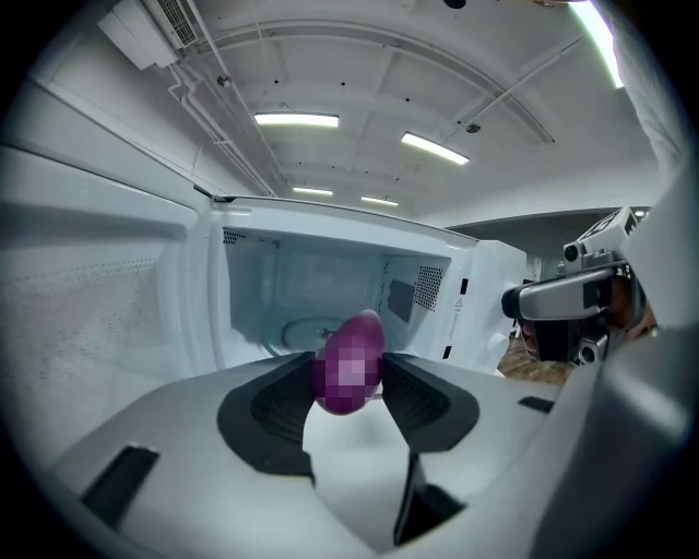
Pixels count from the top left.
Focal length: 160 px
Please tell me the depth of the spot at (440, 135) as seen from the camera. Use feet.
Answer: Its depth is about 8.2 feet.
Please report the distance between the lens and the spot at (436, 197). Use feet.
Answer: The camera is 15.1 feet from the spot at (436, 197).
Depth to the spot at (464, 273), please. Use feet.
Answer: I'd estimate 0.7 feet.
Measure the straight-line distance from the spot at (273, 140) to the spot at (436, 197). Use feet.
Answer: Somewhere around 16.1 feet.
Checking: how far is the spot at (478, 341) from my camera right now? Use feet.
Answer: The camera is 0.7 feet from the spot at (478, 341).
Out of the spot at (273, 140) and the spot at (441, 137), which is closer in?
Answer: Closer: the spot at (441, 137)
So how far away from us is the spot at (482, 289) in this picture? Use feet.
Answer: That's 0.6 feet.
